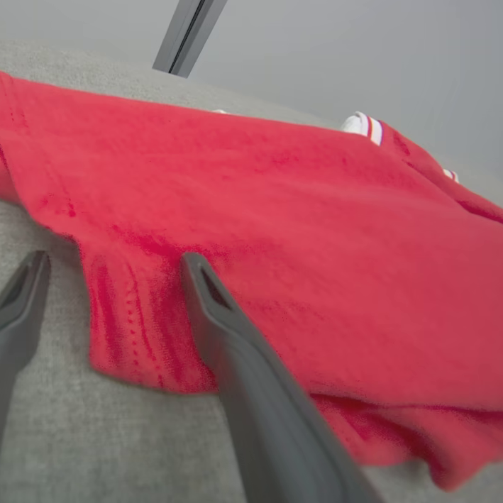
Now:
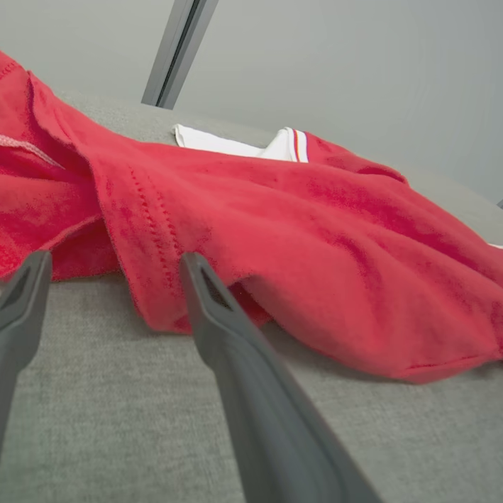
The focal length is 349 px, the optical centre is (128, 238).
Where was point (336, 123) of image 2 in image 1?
[366, 108]
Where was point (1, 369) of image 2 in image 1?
on the gripper
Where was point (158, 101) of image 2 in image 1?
[172, 67]
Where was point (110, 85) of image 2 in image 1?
[120, 39]
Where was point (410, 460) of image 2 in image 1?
out of view
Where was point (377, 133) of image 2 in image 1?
[407, 124]
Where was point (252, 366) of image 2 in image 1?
on the gripper
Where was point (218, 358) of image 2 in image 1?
on the gripper
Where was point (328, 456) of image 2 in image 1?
on the gripper
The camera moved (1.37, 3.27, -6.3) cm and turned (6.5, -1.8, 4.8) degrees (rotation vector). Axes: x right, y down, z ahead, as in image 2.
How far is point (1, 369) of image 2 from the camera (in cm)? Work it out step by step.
In image 1: it moves with the camera, so can't triangulate
Estimated depth: about 7.0 cm
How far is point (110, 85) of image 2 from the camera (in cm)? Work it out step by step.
In image 1: (120, 39)
Lens distortion: small
With the camera's turn undone = (120, 39) rotated by (-6.5, 1.8, -4.8) degrees = (117, 89)
Disparity in x = 117 - 110 = 7 px, too small to triangulate
Estimated depth: about 59.9 cm
